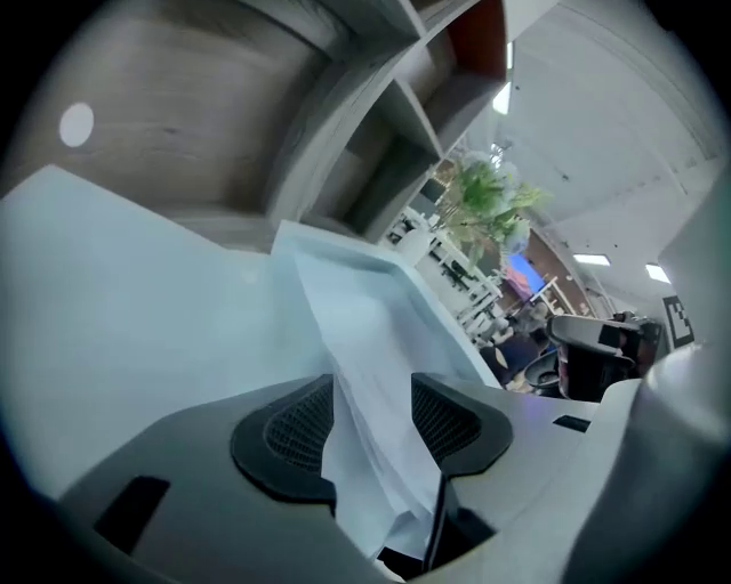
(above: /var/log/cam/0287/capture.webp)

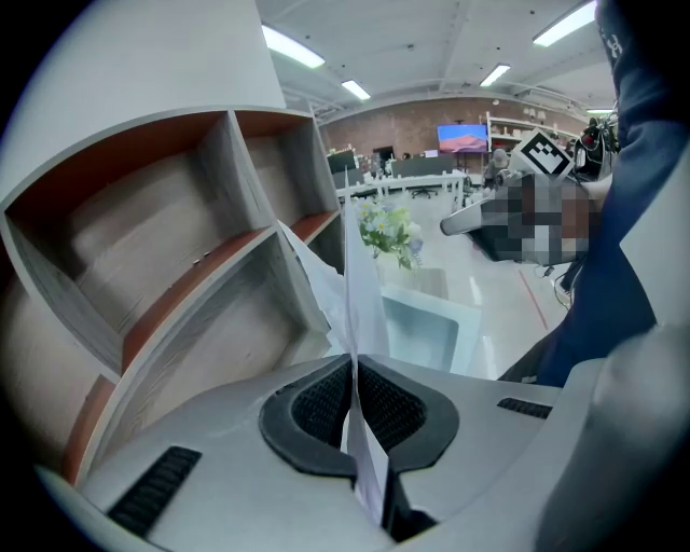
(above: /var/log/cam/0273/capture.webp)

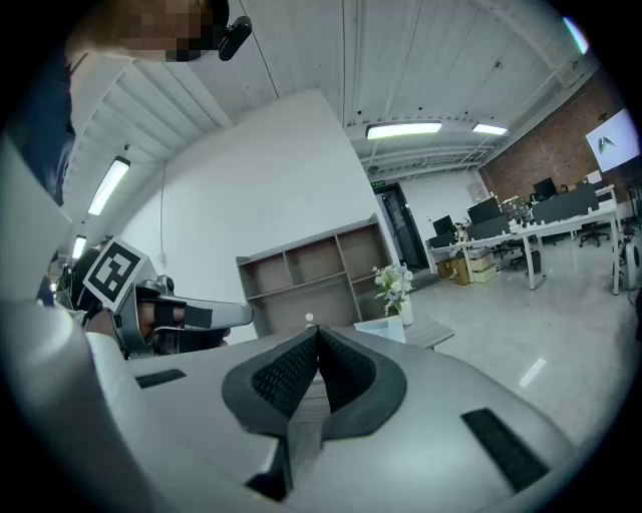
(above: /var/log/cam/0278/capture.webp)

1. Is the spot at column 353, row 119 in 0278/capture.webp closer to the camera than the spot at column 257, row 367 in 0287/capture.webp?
No.
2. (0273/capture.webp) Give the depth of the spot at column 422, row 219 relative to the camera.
2633 mm.
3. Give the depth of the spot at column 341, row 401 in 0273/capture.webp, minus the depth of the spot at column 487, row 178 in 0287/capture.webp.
-105 mm.
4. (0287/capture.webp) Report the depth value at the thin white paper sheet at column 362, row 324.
212 mm.
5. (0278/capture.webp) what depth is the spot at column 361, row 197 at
968 mm.
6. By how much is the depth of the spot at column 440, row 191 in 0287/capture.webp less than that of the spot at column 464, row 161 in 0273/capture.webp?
1183 mm.
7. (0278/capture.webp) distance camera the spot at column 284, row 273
976 mm.
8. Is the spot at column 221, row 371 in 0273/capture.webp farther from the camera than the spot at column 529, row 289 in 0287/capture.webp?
No.
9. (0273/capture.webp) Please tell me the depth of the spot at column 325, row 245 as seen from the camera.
598 mm.
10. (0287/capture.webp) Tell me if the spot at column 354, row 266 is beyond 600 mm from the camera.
No.
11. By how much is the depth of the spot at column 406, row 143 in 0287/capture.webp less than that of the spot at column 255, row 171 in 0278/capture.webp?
716 mm.
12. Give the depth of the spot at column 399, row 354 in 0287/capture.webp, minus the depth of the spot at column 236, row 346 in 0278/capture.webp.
138 mm.
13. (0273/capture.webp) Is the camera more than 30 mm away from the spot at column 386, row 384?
Yes.
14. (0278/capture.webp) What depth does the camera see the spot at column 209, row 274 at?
1022 mm.
